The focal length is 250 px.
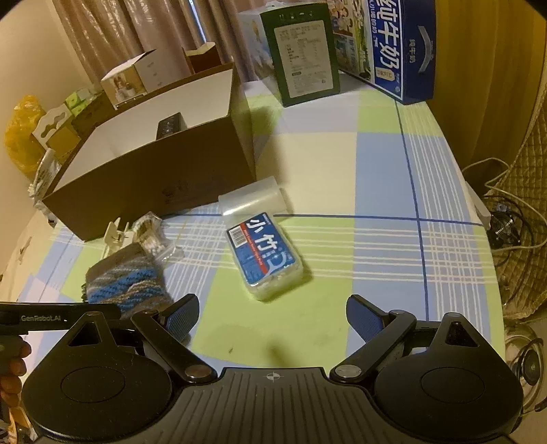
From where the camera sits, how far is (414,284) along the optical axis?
22.1 centimetres

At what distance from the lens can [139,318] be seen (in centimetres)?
8.1

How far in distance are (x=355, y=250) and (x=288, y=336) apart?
0.367 ft

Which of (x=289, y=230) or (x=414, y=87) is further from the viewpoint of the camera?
(x=414, y=87)

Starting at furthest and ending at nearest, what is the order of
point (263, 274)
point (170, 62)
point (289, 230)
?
point (170, 62), point (289, 230), point (263, 274)

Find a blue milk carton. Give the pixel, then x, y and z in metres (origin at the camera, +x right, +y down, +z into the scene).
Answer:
[400, 47], at (0.219, -0.326, 0.311)

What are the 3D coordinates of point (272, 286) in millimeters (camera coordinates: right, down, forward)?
(-1, 47, 238)

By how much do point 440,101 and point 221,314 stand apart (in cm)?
80.3

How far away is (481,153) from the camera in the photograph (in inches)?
23.00

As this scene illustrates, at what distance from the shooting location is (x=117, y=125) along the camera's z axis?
44.8cm

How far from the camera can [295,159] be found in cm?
36.4

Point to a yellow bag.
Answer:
(20, 136)

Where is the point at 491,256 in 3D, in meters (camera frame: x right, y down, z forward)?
(0.244, 0.023, 0.208)

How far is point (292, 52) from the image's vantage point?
1.226 feet

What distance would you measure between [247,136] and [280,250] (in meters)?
0.191

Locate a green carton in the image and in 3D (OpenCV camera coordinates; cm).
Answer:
(301, 55), at (5.2, -33.2, 38.2)

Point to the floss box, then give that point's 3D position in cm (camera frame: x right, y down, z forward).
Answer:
(265, 256), at (-0.8, 1.9, 24.5)

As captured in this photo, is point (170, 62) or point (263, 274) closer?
point (263, 274)

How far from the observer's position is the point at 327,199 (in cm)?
30.7

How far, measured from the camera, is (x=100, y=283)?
245mm

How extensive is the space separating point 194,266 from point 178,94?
13.96 inches
